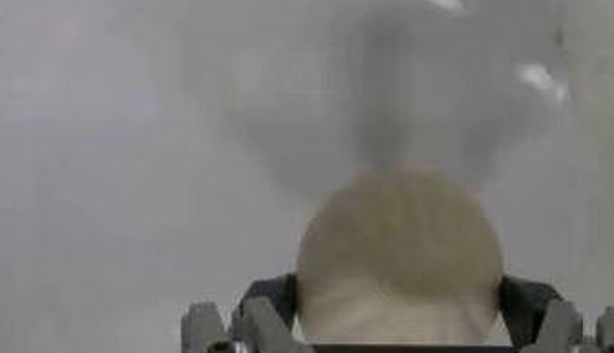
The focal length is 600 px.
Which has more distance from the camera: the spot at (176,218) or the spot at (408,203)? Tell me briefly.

The spot at (176,218) is deeper.

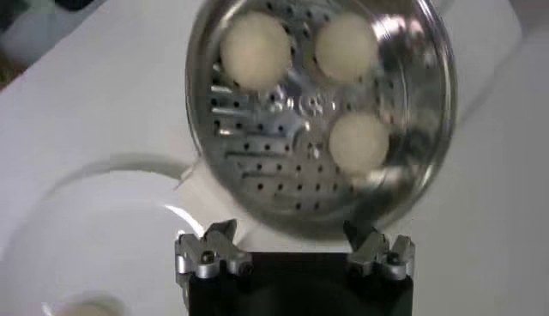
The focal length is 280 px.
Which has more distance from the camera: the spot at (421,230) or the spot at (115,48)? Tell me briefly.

The spot at (421,230) is deeper.

